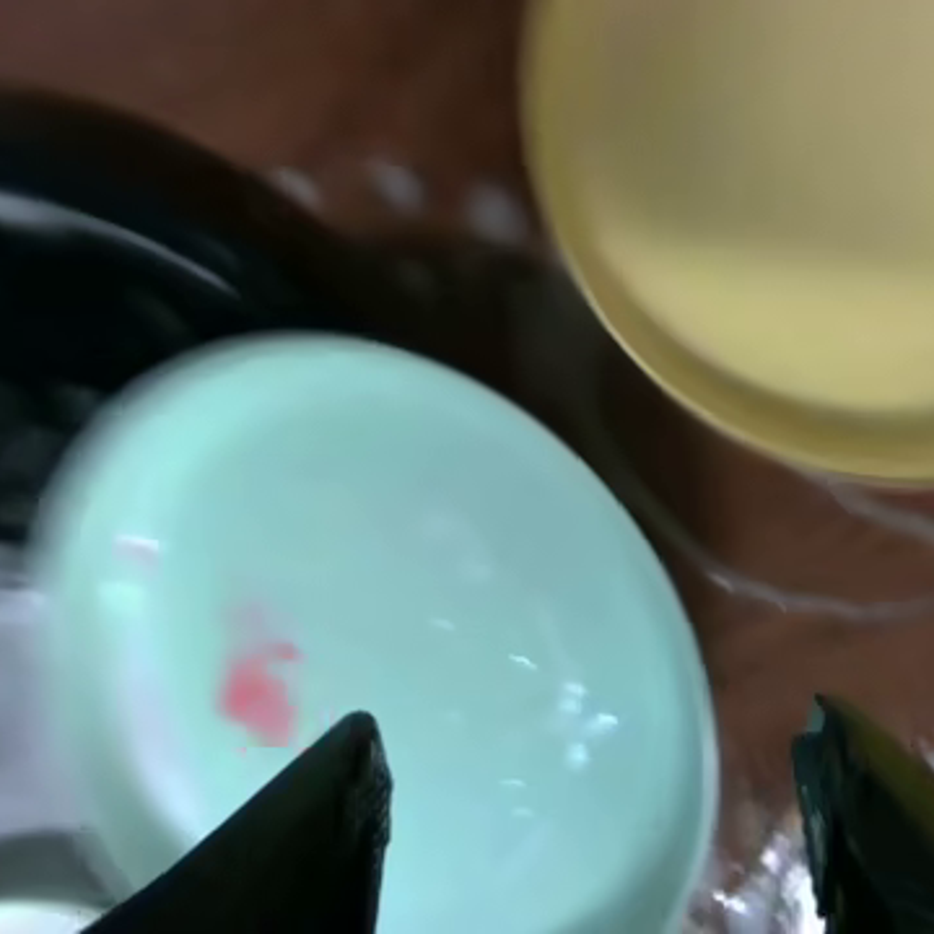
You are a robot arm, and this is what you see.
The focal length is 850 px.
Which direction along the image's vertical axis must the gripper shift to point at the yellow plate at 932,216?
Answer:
Up.
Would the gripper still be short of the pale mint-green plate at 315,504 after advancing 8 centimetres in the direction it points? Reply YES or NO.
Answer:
YES.
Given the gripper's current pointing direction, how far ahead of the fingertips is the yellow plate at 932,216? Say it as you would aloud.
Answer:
Fifteen centimetres.
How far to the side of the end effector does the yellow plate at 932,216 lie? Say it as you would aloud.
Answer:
Right: nine centimetres.
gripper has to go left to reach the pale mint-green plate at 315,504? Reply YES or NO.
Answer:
YES.
